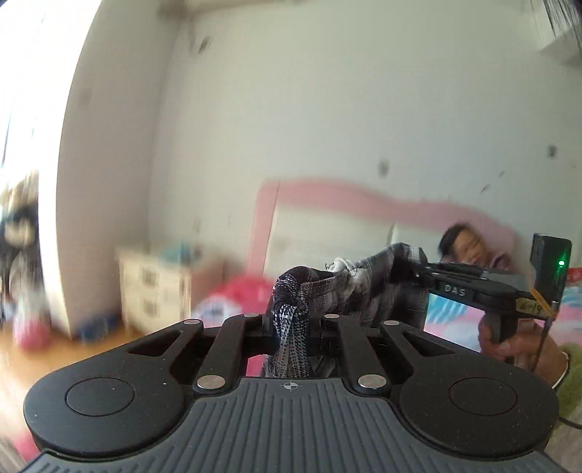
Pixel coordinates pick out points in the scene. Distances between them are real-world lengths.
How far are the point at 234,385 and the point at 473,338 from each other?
2.129 feet

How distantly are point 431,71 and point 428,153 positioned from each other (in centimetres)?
49.5

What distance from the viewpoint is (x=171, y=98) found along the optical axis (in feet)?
4.992

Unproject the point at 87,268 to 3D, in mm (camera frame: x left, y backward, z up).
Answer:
(1165, -1217, -161)

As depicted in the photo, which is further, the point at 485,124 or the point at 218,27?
the point at 218,27

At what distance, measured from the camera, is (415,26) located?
1122mm

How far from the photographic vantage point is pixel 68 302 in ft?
3.573

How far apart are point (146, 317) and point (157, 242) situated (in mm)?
533

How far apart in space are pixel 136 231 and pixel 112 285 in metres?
0.393

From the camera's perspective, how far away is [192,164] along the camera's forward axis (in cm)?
156.7

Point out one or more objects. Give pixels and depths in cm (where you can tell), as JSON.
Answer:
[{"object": "white dresser", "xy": [152, 287], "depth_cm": 130.0}, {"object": "bright patterned cover", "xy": [450, 320], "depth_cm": 61.8}, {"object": "white drawstring", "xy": [342, 265]}, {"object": "person", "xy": [501, 257], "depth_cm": 91.8}, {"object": "pink headboard", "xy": [345, 192], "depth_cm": 135.3}]

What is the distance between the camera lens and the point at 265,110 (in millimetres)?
1409

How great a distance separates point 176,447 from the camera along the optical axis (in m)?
0.038

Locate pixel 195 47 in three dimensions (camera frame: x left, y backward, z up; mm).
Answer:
(664, -1421, 1308)

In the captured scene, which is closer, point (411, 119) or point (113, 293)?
point (411, 119)

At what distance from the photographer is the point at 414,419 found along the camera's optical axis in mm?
45

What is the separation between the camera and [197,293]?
4.194ft
